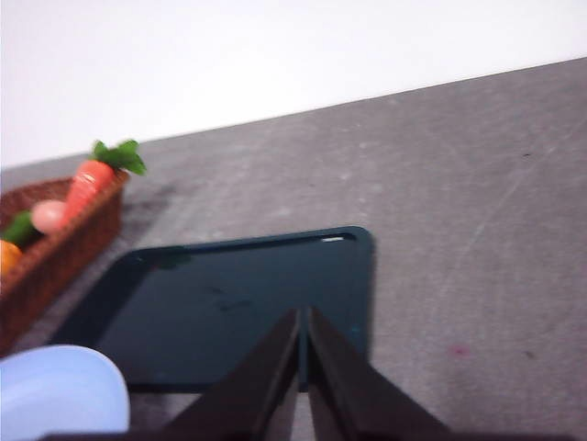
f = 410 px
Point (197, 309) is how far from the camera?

13.4 in

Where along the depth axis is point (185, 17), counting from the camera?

26.8 in

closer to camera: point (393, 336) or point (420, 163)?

Point (393, 336)

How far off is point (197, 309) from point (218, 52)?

20.2 in

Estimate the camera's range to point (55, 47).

29.5 in

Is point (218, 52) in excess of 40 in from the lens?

No

